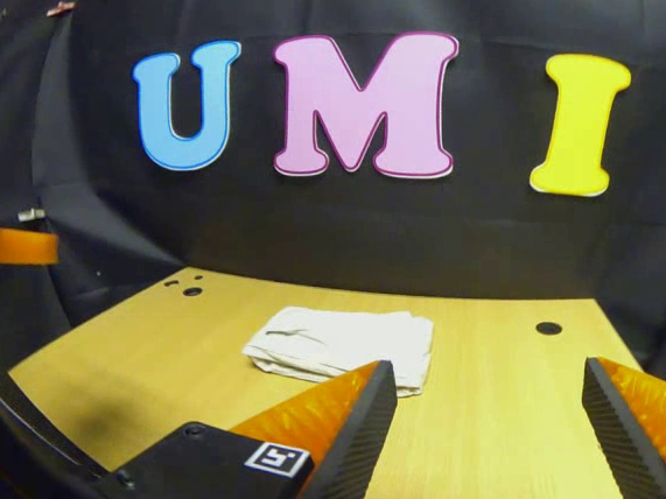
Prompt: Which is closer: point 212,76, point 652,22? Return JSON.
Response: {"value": "point 652,22"}

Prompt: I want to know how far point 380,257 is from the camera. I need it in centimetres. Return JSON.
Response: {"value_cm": 81.5}

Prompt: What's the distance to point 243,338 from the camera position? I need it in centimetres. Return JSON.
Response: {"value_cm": 74.4}

